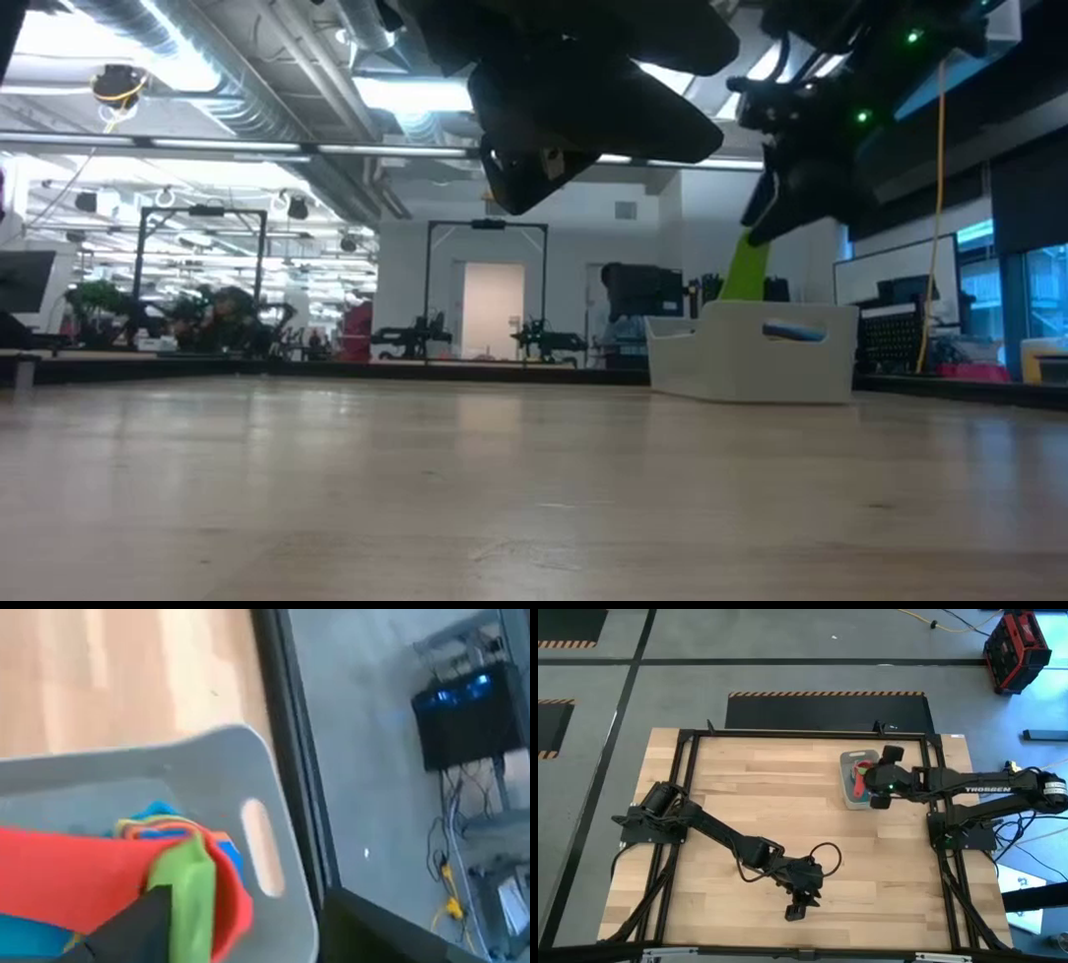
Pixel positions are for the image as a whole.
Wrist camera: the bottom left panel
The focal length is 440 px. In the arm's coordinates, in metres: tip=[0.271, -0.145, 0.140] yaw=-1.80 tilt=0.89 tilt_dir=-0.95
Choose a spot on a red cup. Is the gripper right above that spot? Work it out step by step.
Red cup: at (63, 875)
Spot straight below the gripper: (34, 921)
Offset right in the picture ~ -0.013 m (measured in the arm's xy plane; from this camera angle, the point appears right of the landing spot)
Offset up in the picture ~ 0.015 m
Picture right, in the arm's axes = (cos(yaw), sin(yaw)) = (cos(-1.80), sin(-1.80)) = (-0.227, -0.974)
Picture up, in the arm's axes = (-sin(yaw), cos(yaw)) = (0.974, -0.227)
Move = offset right * picture right + offset up * picture up = -0.013 * (-0.227, -0.974) + 0.015 * (0.974, -0.227) = (0.018, 0.009) m
Goal = tip + move = (0.271, -0.145) + (0.018, 0.009) = (0.289, -0.136) m
Length of the move = sqrt(0.018**2 + 0.009**2) = 0.02012 m
Lined up (within 0.02 m)? 0.02012 >= 0.02, so no
